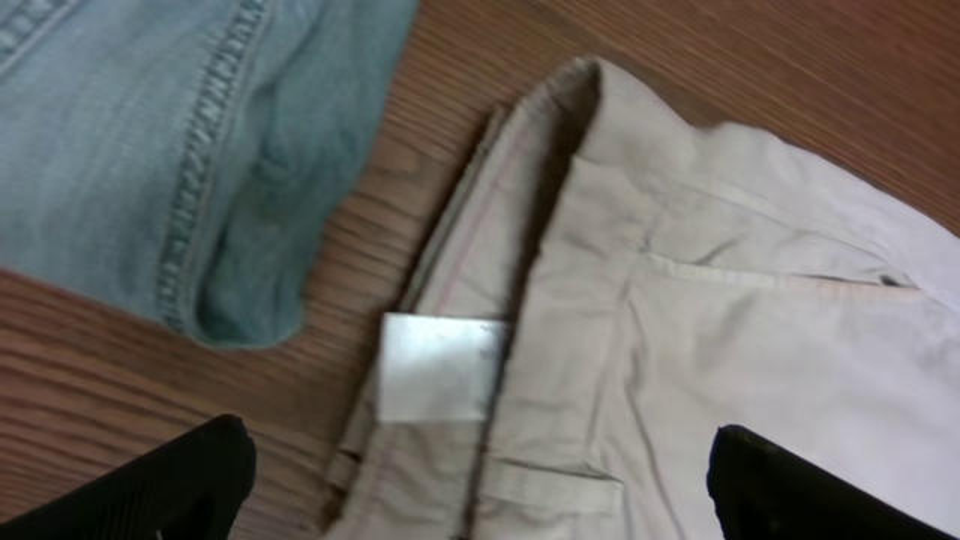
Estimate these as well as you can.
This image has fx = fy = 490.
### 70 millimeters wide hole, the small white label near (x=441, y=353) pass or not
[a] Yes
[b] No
[a]

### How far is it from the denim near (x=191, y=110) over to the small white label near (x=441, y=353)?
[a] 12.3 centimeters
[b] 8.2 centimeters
[a]

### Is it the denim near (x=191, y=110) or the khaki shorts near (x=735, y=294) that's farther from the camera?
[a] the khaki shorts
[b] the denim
[a]

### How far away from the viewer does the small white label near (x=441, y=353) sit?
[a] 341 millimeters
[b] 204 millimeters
[b]

